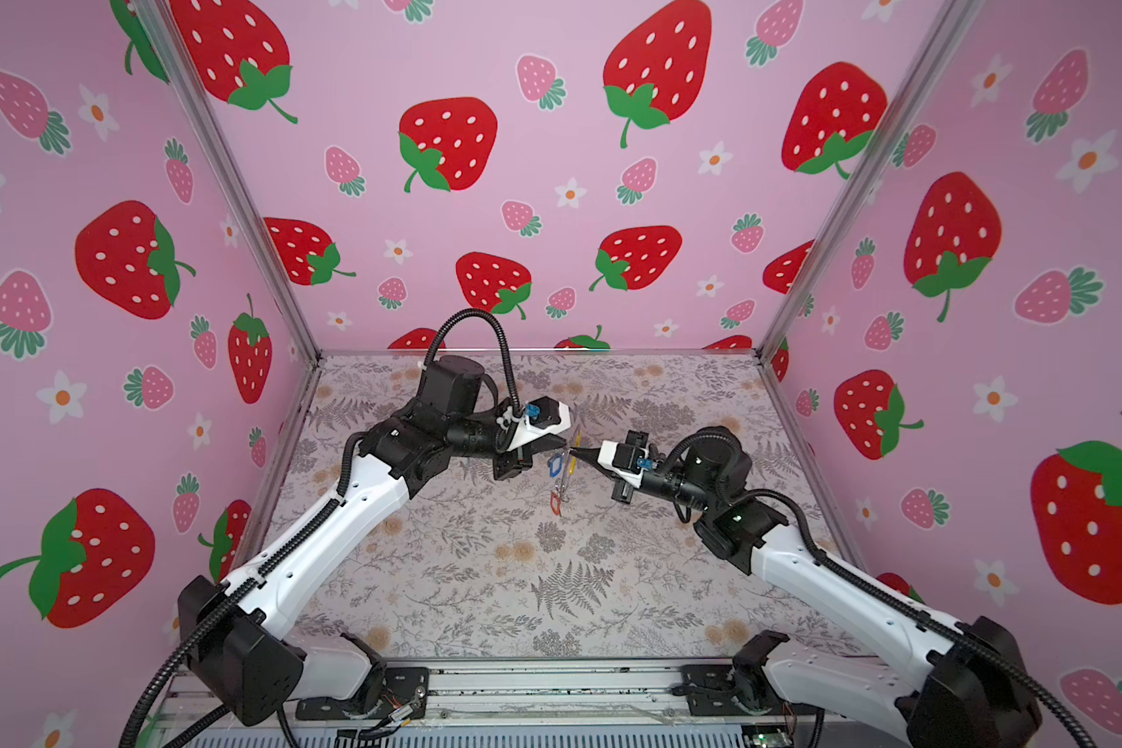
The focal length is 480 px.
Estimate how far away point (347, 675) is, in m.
0.614
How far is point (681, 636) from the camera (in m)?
0.813
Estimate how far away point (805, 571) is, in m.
0.513
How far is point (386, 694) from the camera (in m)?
0.749
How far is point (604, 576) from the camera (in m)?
0.880
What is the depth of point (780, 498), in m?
0.609
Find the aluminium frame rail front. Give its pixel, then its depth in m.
(661, 709), 0.751 m
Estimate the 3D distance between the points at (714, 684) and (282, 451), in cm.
98.7
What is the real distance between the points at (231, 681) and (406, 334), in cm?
93.3
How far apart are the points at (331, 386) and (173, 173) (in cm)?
53.3
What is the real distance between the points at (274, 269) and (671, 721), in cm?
113.7
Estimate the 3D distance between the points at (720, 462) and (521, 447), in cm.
24.0
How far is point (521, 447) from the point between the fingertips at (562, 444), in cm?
9.7
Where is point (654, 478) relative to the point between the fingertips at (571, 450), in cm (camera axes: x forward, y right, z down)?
-6.1, 10.4, 3.1
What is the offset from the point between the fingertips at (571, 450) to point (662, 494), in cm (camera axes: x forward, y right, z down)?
-5.6, 11.7, 5.4
